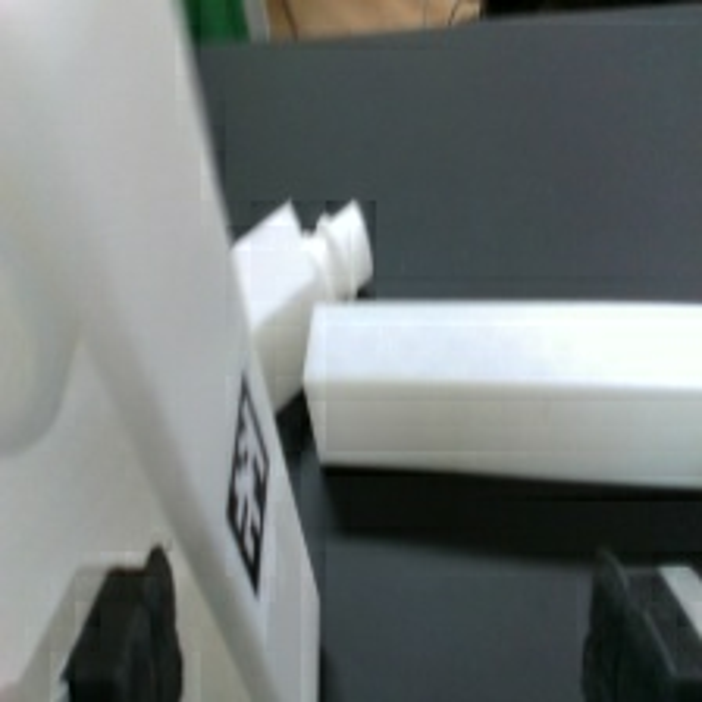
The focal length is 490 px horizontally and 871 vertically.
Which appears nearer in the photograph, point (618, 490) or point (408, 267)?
point (618, 490)

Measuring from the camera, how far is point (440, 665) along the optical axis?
0.513 feet

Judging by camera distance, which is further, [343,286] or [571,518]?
[343,286]

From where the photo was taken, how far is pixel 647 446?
6.31 inches

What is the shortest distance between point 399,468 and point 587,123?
5.52 inches

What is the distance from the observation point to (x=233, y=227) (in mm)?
255

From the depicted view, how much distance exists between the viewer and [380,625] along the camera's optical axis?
0.165 meters

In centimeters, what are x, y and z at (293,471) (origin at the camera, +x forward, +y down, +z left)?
(19.4, 2.8, 2.5)

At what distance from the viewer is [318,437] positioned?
0.607ft

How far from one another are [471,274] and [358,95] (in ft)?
0.331

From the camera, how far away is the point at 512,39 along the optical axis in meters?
0.275

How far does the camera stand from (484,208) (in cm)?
23.0

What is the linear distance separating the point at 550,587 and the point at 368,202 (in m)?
0.132

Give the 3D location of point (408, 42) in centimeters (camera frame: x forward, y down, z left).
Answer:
(29.0, -10.0, -3.1)

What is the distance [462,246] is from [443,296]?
0.063ft

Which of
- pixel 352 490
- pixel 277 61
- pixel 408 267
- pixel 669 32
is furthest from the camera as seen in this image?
pixel 277 61

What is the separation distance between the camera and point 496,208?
22.9 centimetres

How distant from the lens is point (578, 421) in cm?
16.1

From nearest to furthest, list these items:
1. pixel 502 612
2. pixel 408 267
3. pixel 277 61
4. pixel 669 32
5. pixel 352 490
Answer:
pixel 502 612 → pixel 352 490 → pixel 408 267 → pixel 669 32 → pixel 277 61

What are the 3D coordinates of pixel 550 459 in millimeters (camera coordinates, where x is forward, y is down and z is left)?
(170, 22, -66)

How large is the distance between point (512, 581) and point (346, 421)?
6.3 cm

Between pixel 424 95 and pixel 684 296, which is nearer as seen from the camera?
pixel 684 296

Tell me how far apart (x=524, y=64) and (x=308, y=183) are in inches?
4.76
